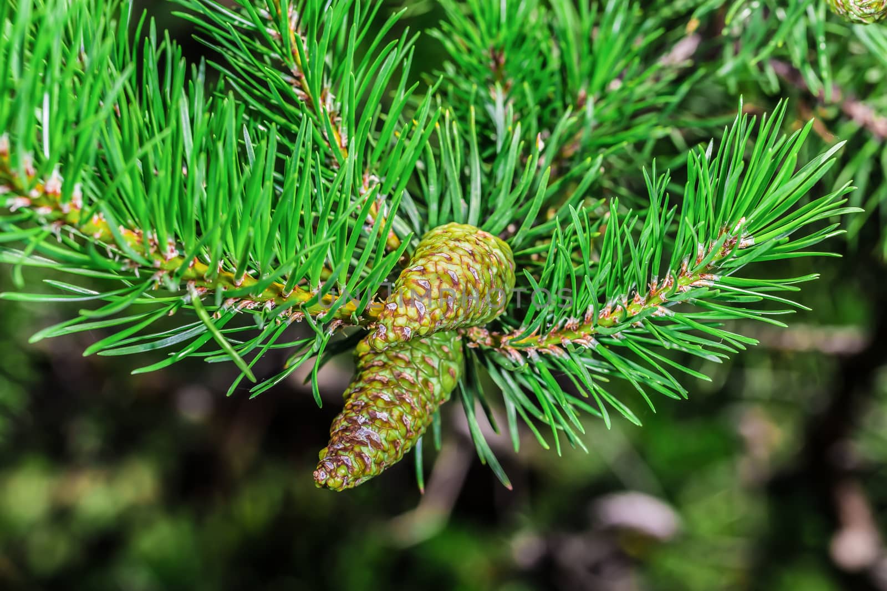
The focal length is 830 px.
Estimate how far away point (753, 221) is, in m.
0.160
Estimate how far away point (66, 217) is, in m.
0.135
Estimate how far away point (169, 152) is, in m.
0.141
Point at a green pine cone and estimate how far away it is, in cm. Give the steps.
Pixel: (388, 407)
Endpoints: (323, 486), (450, 332)
Span in pixels = sqrt((450 - 323)^2 + (486 - 332)^2) = 200 px
Real span ≈ 4.0 cm
Depth = focal length * real span / span in pixels = 830 * 4.0 / 200 = 16.6 cm
